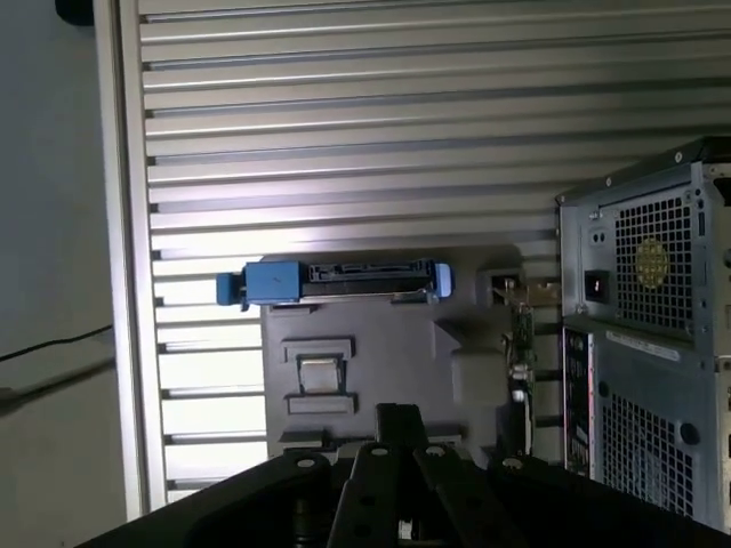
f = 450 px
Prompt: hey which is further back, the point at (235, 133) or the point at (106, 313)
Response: the point at (106, 313)

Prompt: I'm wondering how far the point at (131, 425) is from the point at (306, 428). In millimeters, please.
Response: 150 mm

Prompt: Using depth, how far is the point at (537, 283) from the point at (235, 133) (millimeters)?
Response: 282 mm

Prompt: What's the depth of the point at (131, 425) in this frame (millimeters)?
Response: 380 mm

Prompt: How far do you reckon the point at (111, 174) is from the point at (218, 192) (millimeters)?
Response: 92 mm

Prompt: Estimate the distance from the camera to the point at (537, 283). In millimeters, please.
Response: 376 mm

